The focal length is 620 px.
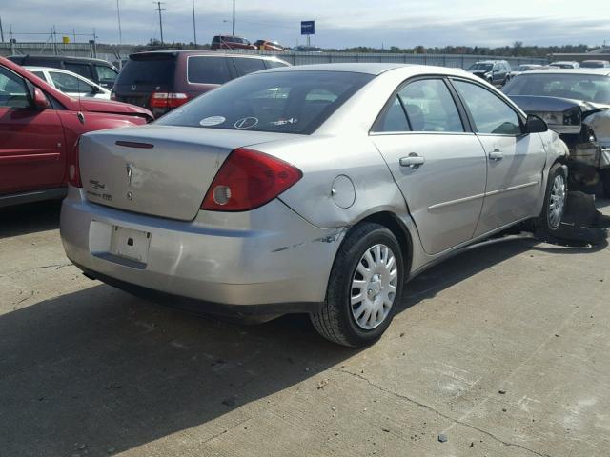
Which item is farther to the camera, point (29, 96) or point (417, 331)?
point (29, 96)

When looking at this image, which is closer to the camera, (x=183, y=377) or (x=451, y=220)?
(x=183, y=377)

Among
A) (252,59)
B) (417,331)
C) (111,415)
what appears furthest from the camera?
(252,59)

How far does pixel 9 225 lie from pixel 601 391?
5.53 meters

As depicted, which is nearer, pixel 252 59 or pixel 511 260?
pixel 511 260

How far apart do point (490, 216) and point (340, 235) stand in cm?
193

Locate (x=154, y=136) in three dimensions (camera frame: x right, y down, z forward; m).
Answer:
(-0.80, -0.49, 3.31)

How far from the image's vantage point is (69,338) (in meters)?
3.67

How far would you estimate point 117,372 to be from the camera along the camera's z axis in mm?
3271

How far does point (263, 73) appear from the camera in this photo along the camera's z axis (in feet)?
14.4

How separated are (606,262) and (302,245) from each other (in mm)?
3472

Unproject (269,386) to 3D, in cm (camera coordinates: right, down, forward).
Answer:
(-18, 80, 317)

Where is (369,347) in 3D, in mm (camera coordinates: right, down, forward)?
(373, 693, 3615)

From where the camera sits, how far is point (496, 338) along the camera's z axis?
12.4ft

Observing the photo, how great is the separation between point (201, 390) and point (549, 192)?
3904 millimetres

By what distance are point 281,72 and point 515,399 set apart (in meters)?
2.56

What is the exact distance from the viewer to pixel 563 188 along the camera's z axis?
6027 millimetres

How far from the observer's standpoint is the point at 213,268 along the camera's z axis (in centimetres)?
293

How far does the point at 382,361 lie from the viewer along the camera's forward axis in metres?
3.45

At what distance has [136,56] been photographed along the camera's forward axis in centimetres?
982

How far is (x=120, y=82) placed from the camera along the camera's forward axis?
9.96 metres

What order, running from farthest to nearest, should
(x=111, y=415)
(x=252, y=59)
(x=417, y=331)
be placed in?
(x=252, y=59) > (x=417, y=331) > (x=111, y=415)

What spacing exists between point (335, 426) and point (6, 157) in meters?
4.26
